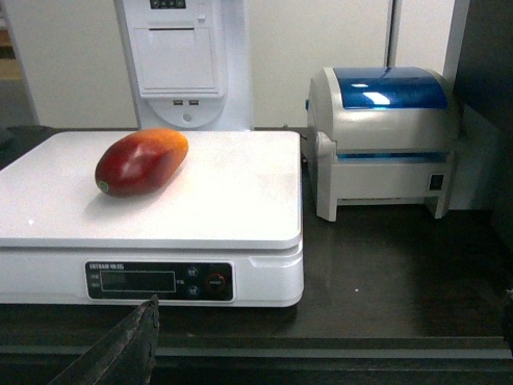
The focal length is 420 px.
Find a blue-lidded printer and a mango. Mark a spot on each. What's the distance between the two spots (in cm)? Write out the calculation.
Blue-lidded printer: at (381, 124), depth ≈ 48.9 cm
Mango: at (140, 161), depth ≈ 40.1 cm
Difference in the image plane ≈ 25.4 cm
Depth difference = 48.9 - 40.1 = 8.8 cm
Straight-line distance = √(difference in the image plane² + depth difference²) = √(25.4² + 8.8²) = 26.9 cm
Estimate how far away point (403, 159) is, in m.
0.516
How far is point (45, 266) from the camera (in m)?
0.372
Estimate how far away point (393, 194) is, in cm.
53.7
